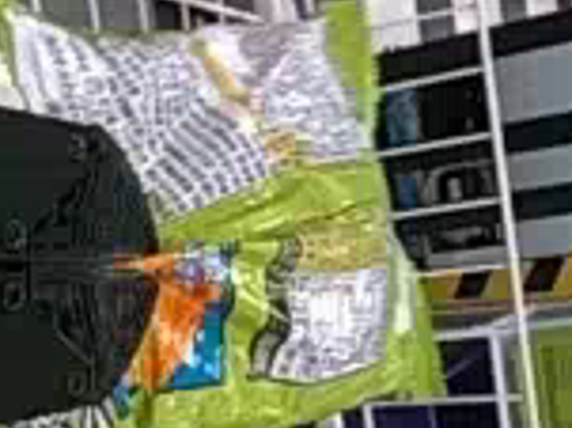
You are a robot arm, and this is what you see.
Q1. Judging by depth only, is pixel (187, 149) nearer to the viewer than pixel (5, 240)?
A1. no

Q2. How far into the scene is pixel (312, 244), counting from the camera? [inches] Just the number.
A2. 9.6

Q3. Distance from pixel (5, 240) to pixel (274, 210)? [inches] Just the number.
A3. 3.8

Q4. How far does pixel (274, 210) lie from the point of view of this shot? [inches] Just the number.
A4. 9.5

Q5. What distance separates pixel (214, 297) from the camera? [inches] Just the number.
A5. 8.9

Q6. What is the direct line distance between pixel (229, 107) and pixel (187, 149)? [inches] Just the number.
A6. 0.8

